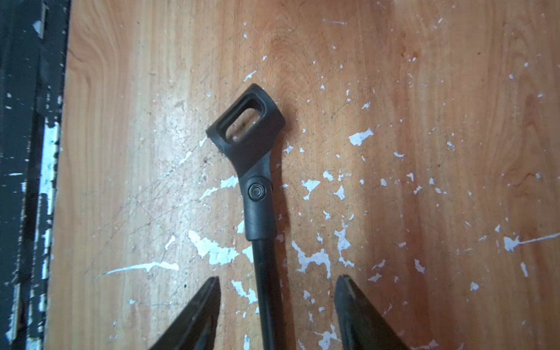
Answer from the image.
- how far is the point at (61, 159) from the point at (522, 276) in real life
Measure in cm.
- I'd say 36.4 cm.
- Let me know the depth of the point at (522, 276). Measure in cm.
- The depth is 16.5 cm.
- please estimate depth for the point at (381, 125)
Measure in cm.
- Looks like 16.7 cm.
- what is distance between the point at (443, 61) and the point at (436, 113)
Measure in cm.
- Around 4.4 cm.
- I want to know how far the point at (332, 60) is from the camera. Measure in cm.
- Roughly 16.9 cm from the viewpoint.
- does the point at (61, 159) sit further than 7.7 cm away from the lens
- Yes.
- How far into the scene is the point at (443, 61), counting from the camera in cm?
- Depth: 17.4 cm.
